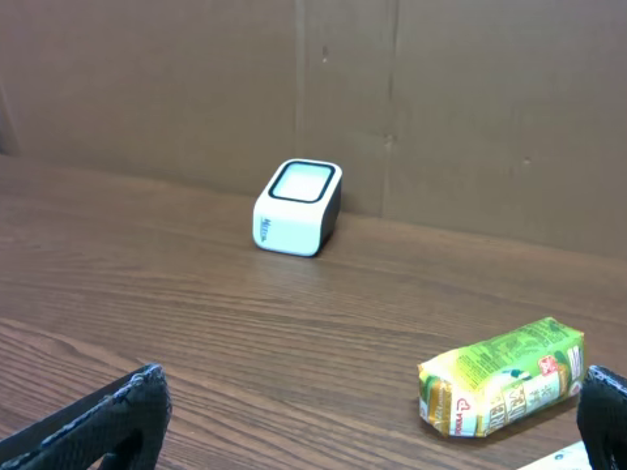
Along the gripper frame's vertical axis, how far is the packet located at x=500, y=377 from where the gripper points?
Down 14.4cm
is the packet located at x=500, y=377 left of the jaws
No
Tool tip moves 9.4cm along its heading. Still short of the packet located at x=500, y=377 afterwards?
Yes
